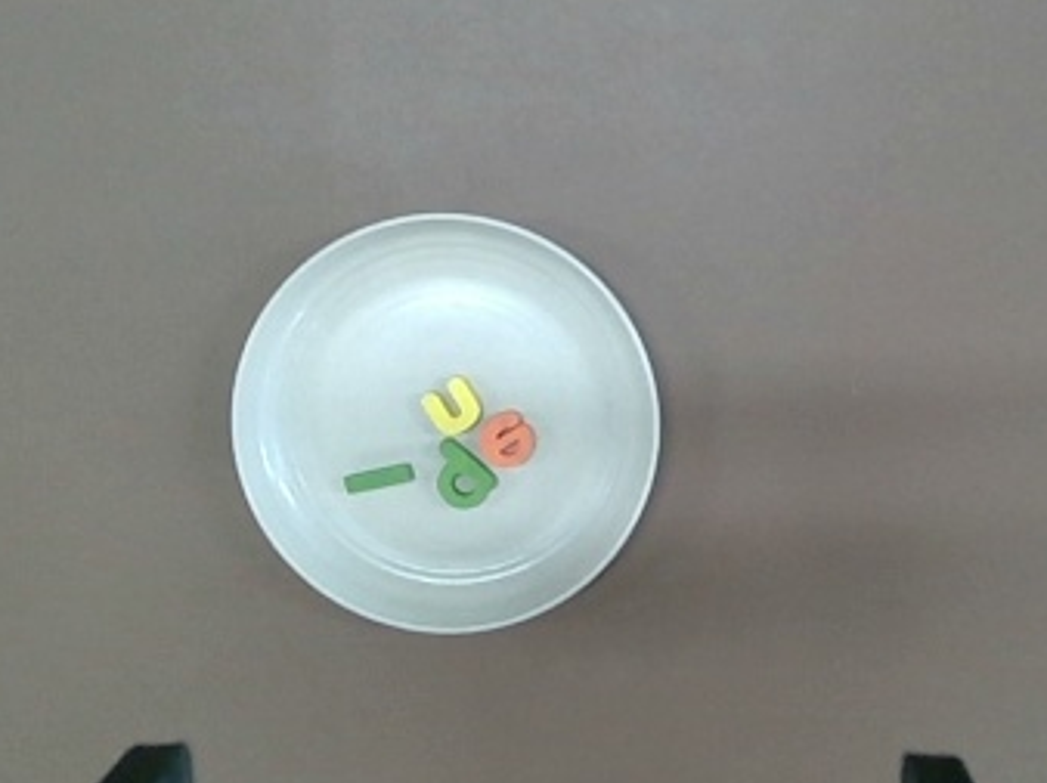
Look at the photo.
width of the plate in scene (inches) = 7.8
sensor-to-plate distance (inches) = 22.5
